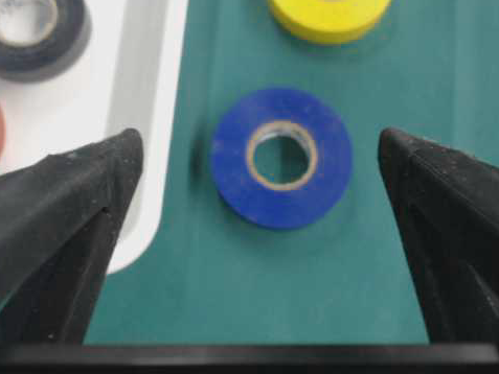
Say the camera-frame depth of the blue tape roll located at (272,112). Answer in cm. 35.2 centimeters
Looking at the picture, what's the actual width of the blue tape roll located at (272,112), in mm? 72 millimeters
